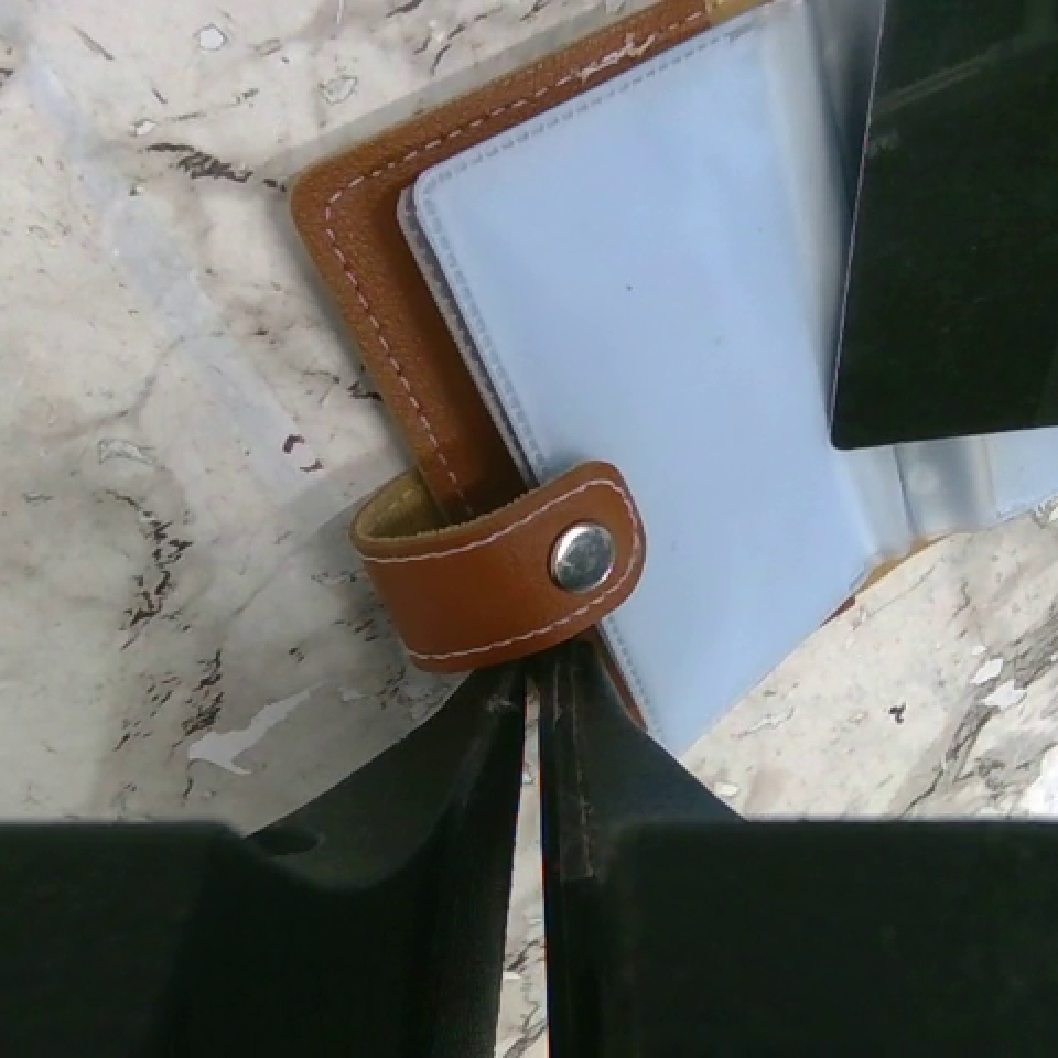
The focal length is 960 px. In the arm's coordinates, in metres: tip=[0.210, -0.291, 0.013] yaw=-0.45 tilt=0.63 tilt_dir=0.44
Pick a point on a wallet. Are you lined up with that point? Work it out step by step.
Wallet: at (576, 241)
Going straight down, the gripper lands at: (526, 649)
Offset right in the image ≈ 0.003 m
Offset up in the image ≈ 0.063 m
Image right, in the arm's axes = (cos(yaw), sin(yaw)) = (cos(-0.45), sin(-0.45)) = (0.900, -0.435)
Image up, in the arm's axes = (-sin(yaw), cos(yaw)) = (0.435, 0.900)
Move = offset right × image right + offset up × image up = 0.003 × (0.900, -0.435) + 0.063 × (0.435, 0.900) = (0.030, 0.055) m
Target = tip + move = (0.210, -0.291) + (0.030, 0.055) = (0.240, -0.236) m
Distance to move = √(0.030² + 0.055²) = 0.063 m
Lined up (within 0.02 m)? 0.063 ≥ 0.02, so no
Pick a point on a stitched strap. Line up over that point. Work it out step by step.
Stitched strap: at (479, 605)
Going straight down, the gripper lands at: (526, 649)
Offset right in the image ≈ -0.014 m
Offset up in the image ≈ 0.021 m
Image right, in the arm's axes = (cos(yaw), sin(yaw)) = (cos(-0.45), sin(-0.45)) = (0.900, -0.435)
Image up, in the arm's axes = (-sin(yaw), cos(yaw)) = (0.435, 0.900)
Move = offset right × image right + offset up × image up = -0.014 × (0.900, -0.435) + 0.021 × (0.435, 0.900) = (-0.003, 0.025) m
Target = tip + move = (0.210, -0.291) + (-0.003, 0.025) = (0.207, -0.266) m
Distance to move = √((-0.003)² + 0.025²) = 0.025 m
Lined up before moving (within 0.02 m)? 0.025 ≥ 0.02, so no
